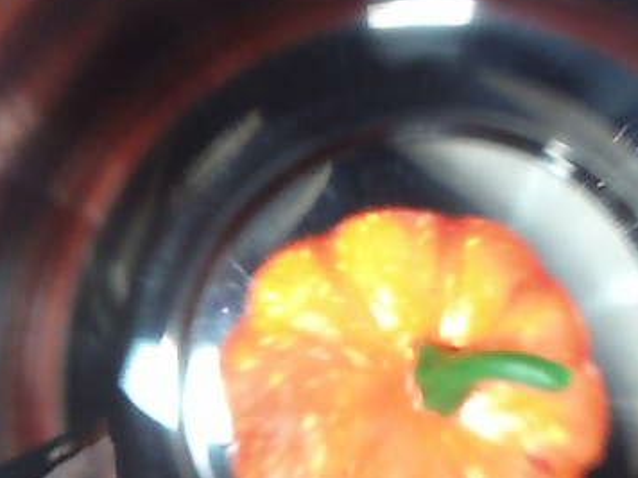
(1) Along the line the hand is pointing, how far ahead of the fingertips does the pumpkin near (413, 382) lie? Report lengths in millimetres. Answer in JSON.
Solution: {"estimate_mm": 14}
